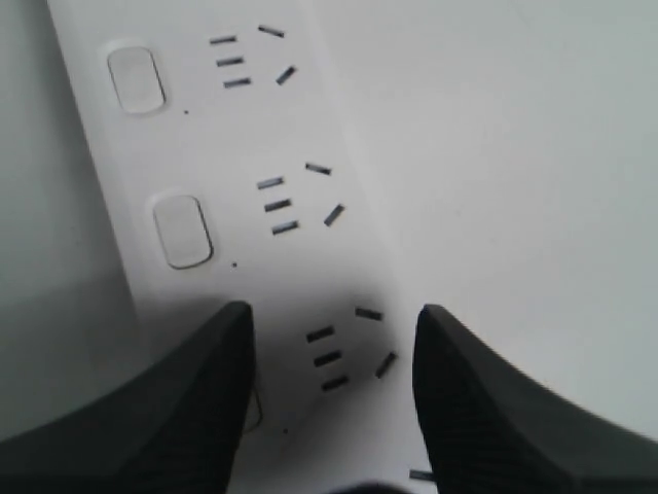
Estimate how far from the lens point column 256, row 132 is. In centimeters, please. 13.5 cm from the camera.
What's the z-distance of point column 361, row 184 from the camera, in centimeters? Maybe 14.2 cm.
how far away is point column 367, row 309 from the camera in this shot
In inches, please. Its depth is about 5.3 in.
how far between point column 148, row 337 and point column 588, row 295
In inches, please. roughly 5.9 in
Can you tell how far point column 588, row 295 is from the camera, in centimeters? Close to 18.5 cm.
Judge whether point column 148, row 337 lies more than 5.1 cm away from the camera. yes
